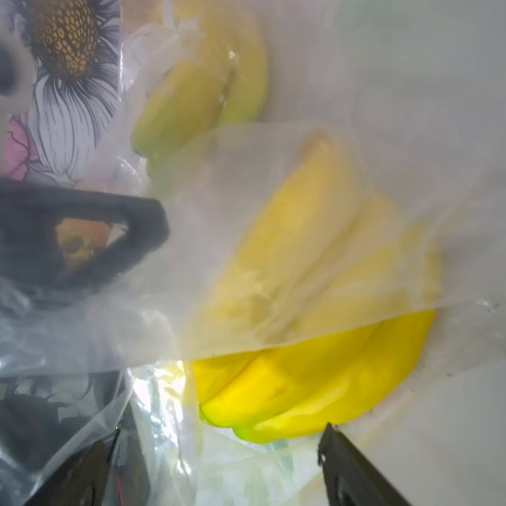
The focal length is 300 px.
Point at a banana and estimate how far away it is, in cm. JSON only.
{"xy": [382, 365], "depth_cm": 13.8}
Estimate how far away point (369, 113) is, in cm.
17.8
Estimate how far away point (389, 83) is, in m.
0.17
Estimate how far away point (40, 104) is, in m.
0.40
